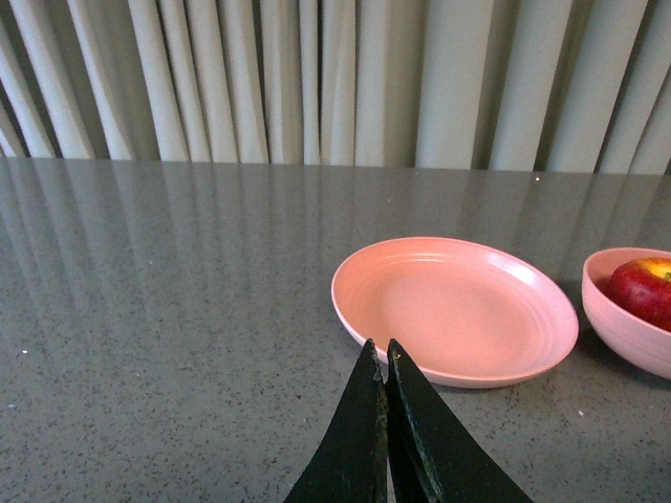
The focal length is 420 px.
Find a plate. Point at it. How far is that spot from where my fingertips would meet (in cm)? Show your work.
Where the fingertips would meet: pixel (372, 345), depth ≈ 10.2 cm
Plate: pixel (451, 309), depth ≈ 36.9 cm
Forward = object depth - fingertip depth = 36.9 - 10.2 = 26.7 cm
Right of the fingertips ≈ 9.3 cm
Down from the fingertips ≈ 2.5 cm
Distance = √(forward² + right² + down²) = √(26.7² + 9.3² + 2.5²) = 28.4 cm
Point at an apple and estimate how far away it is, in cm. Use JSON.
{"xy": [646, 289], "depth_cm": 30.6}
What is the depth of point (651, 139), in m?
0.691
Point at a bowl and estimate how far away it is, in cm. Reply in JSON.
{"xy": [624, 324], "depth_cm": 28.3}
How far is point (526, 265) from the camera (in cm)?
39.1
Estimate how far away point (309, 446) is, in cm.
25.0
